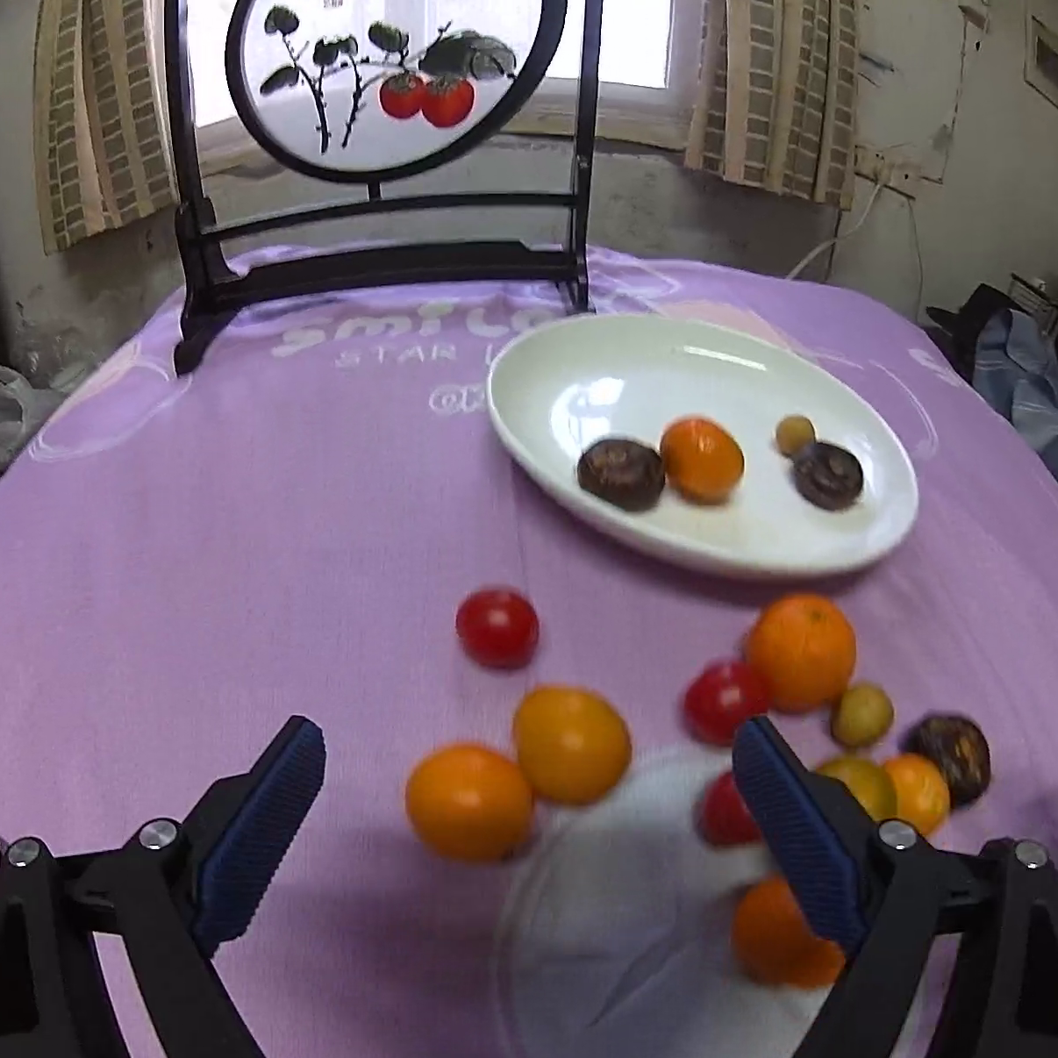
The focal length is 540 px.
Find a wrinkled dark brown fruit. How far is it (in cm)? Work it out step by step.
Pixel: (625, 473)
Edge pixels: (585, 452), (661, 491)
Size in the image = √((661 - 585)² + (491 - 452)²) = 85 px
True size ≈ 4.0 cm
Depth = focal length × true size / size in the image = 540 × 4.0 / 85 = 25.4 cm
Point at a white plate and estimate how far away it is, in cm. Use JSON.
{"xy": [576, 382], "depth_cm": 33.1}
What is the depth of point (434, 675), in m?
0.201
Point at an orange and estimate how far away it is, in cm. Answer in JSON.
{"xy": [469, 802], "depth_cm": 14.1}
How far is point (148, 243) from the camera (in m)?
0.787
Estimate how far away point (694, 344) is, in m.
0.361
